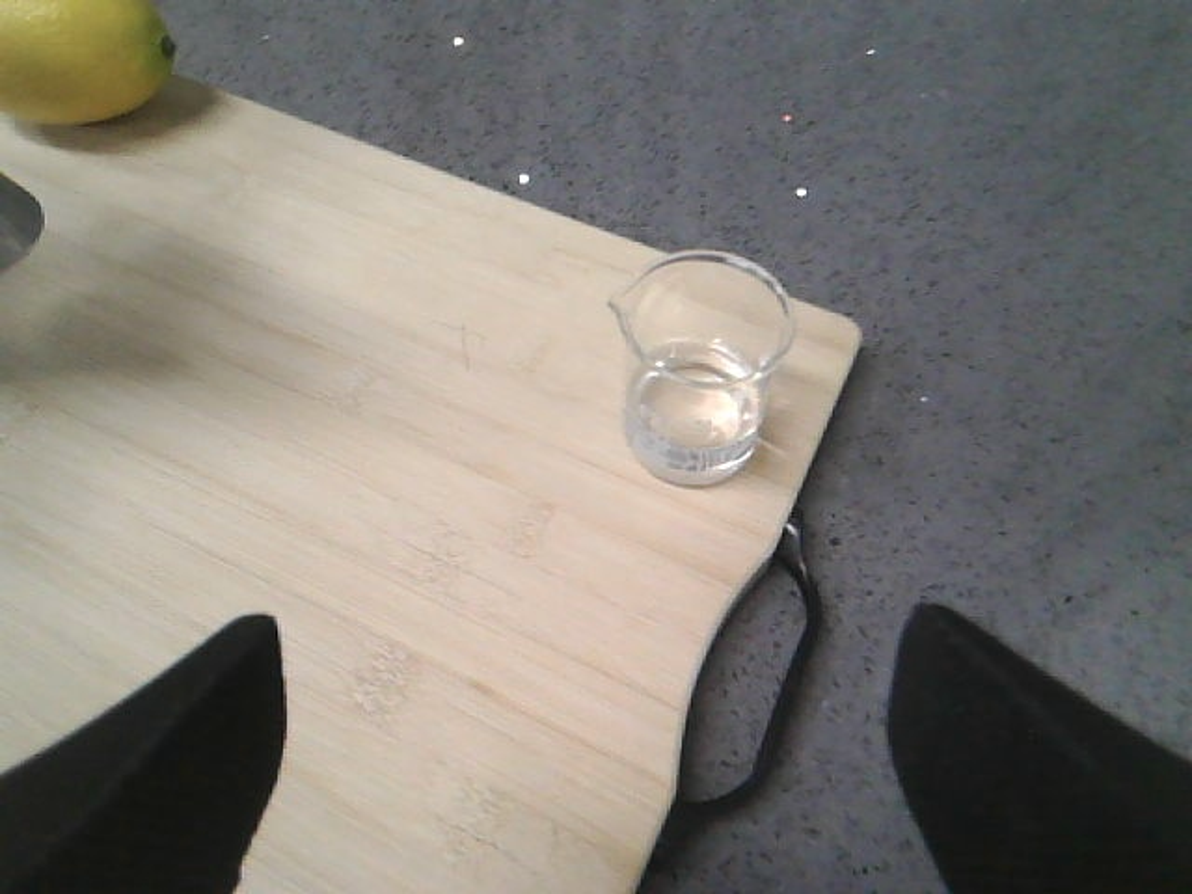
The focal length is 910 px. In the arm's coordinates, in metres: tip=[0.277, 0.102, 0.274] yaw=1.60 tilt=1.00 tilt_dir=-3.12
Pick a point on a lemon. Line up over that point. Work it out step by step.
Lemon: pixel (81, 60)
Spot straight below the gripper: (612, 885)
Gap right in the image ≈ -0.186 m
Gap up in the image ≈ 0.272 m
Image right, in the arm's axes = (cos(yaw), sin(yaw)) = (cos(1.60), sin(1.60)) = (-0.029, 1.000)
Image up, in the arm's axes = (-sin(yaw), cos(yaw)) = (-1.000, -0.029)
Move = gap right × image right + gap up × image up = -0.186 × (-0.029, 1.000) + 0.272 × (-1.000, -0.029) = (-0.267, -0.194) m
Target = tip + move = (0.277, 0.102) + (-0.267, -0.194) = (0.010, -0.092) m
Distance to move = √((-0.267)² + (-0.194)²) = 0.330 m
Already lined up (within 0.02 m)? 0.330 ≥ 0.02, so no
